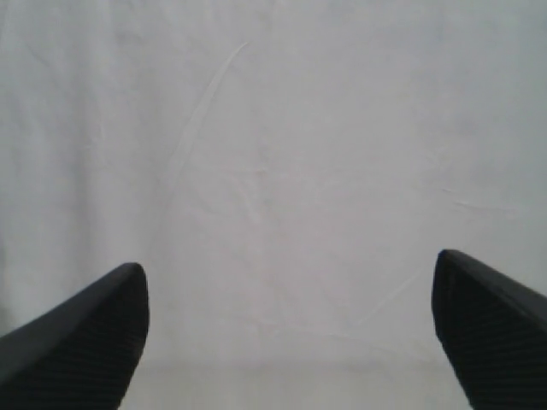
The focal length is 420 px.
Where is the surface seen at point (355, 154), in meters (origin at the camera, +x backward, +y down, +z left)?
(-0.697, -0.056, -0.136)

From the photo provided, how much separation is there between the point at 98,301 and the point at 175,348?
27.36 inches

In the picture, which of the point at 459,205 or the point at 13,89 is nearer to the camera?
the point at 459,205

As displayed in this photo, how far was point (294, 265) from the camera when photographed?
2.291ft

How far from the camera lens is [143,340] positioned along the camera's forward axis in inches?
4.63

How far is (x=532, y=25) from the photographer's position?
0.671 meters

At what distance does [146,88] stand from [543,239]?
2.303 ft

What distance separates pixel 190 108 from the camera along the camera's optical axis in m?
0.763

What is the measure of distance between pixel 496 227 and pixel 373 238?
18.2 cm

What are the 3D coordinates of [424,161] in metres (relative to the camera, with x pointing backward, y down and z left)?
(-0.674, -0.042, -0.242)

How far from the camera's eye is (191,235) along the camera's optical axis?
734 mm

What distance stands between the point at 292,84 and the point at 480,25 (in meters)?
0.317

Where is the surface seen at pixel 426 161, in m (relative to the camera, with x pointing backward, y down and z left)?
(-0.674, -0.043, -0.245)

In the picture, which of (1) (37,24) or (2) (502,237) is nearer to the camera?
(2) (502,237)

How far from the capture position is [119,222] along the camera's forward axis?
757 mm

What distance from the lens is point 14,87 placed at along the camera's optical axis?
31.25 inches

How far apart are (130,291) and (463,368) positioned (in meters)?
0.084

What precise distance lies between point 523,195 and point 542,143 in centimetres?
8.3

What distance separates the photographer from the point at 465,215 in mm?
655

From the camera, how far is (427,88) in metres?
0.690

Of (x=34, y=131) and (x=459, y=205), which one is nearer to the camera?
(x=459, y=205)
